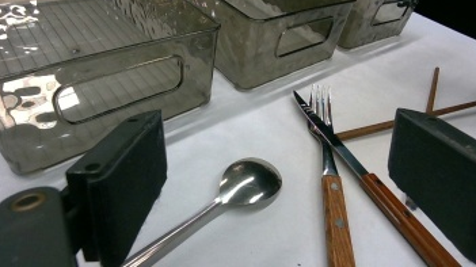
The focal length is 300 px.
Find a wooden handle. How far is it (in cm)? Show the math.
Pixel: (339, 245)
Endpoints: (325, 222), (347, 220)
Size in the image = √((347 - 325)² + (222 - 220)²) = 22 px
Real size ≈ 1.4 cm
Depth = focal length × real size / size in the image = 300 × 1.4 / 22 = 19.1 cm
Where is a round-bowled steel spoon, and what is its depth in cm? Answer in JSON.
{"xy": [250, 185], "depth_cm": 20.8}
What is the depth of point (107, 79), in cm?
26.5
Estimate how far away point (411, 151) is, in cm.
8.6
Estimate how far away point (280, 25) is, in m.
0.259
